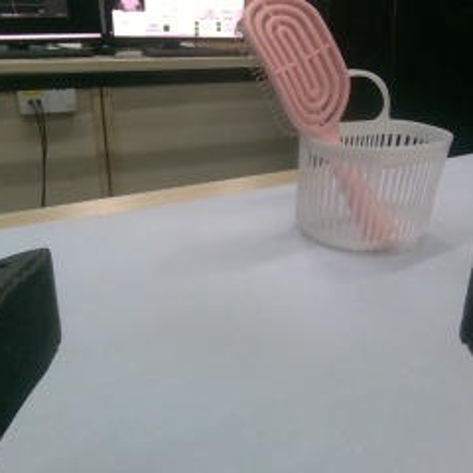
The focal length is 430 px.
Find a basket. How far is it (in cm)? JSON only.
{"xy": [369, 178], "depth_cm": 33.4}
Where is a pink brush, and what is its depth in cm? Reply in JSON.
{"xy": [288, 34], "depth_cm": 33.8}
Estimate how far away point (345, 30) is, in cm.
152.0
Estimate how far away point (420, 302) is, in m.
0.309
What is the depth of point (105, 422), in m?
0.211
